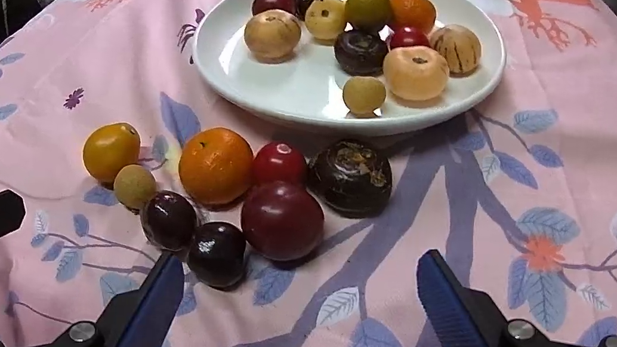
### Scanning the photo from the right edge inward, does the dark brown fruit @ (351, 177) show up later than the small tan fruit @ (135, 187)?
no

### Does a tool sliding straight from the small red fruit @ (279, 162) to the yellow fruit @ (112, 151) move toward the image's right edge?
no

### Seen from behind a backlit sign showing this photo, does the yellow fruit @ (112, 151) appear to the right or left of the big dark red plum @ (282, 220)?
right

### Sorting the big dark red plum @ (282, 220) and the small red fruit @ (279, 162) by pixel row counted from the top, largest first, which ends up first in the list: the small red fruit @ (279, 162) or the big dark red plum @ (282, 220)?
the big dark red plum

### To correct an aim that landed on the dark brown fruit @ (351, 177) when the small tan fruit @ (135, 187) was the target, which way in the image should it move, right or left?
left

